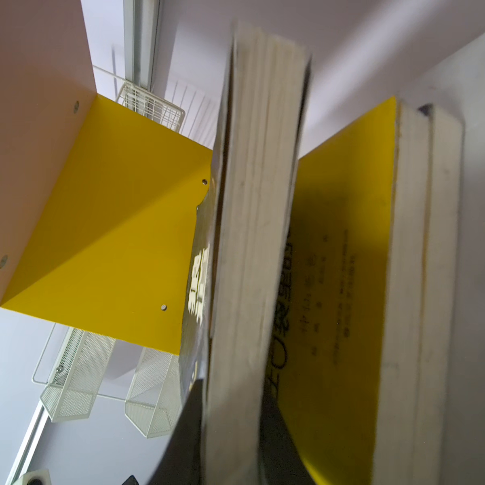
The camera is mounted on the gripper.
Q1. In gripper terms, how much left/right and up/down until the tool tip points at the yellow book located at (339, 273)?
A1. Translate 44 mm right and 28 mm up.

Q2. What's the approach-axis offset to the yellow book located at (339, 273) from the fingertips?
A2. Estimated 28 mm.

